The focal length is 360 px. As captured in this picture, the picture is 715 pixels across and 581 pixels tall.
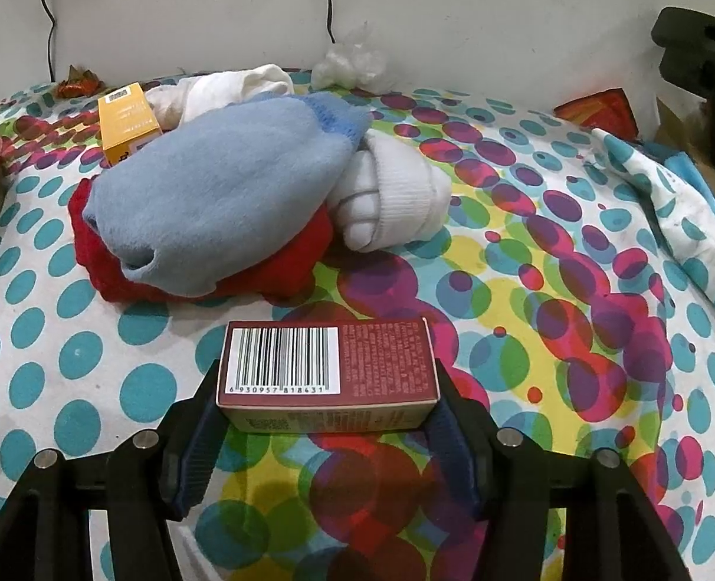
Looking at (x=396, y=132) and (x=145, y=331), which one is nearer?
(x=145, y=331)

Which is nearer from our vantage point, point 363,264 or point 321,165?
point 321,165

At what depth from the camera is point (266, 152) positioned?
0.318 ft

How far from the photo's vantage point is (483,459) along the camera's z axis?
7.2 cm

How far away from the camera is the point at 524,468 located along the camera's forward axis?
2.64 inches

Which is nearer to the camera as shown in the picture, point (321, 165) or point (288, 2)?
point (321, 165)

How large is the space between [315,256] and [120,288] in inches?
3.20

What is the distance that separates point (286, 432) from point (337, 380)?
0.030 metres

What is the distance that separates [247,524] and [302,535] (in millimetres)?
18

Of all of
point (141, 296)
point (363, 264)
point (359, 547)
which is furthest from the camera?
point (363, 264)

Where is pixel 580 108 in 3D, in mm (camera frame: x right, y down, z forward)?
(207, -160, 253)

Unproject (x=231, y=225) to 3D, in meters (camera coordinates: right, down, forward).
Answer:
(-0.033, -0.017, 0.089)

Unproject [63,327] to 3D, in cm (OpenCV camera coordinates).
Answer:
(-13.5, 1.9, 12.7)

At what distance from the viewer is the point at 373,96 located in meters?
0.258

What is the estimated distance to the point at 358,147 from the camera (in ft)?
0.423

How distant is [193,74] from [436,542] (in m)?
0.395

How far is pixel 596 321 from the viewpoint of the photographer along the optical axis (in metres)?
0.144

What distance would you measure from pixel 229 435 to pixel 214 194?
3.08 inches

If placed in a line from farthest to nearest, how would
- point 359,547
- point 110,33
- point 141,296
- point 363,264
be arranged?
point 110,33, point 363,264, point 141,296, point 359,547

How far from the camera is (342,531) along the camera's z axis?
0.311 ft

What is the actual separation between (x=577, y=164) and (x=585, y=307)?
0.447ft

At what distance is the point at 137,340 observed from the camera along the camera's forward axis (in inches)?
5.05

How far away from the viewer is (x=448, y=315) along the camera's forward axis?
0.472ft
